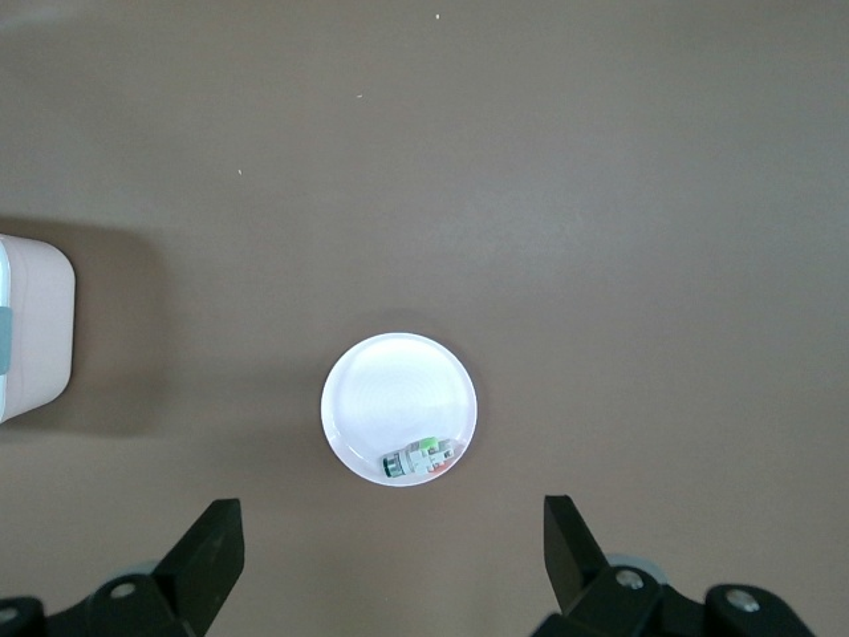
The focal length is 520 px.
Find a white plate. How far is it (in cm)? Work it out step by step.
Position in the image: (399, 390)
Opposite edges: (321, 410), (475, 410)
Apparent size = 475 − 321 = 154 px
Actual size ≈ 18.3 cm
Depth = focal length × actual size / apparent size = 520 × 18.3 / 154 = 61.8 cm
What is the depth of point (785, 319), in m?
0.61
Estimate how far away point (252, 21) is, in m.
0.59
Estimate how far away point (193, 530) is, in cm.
12.9
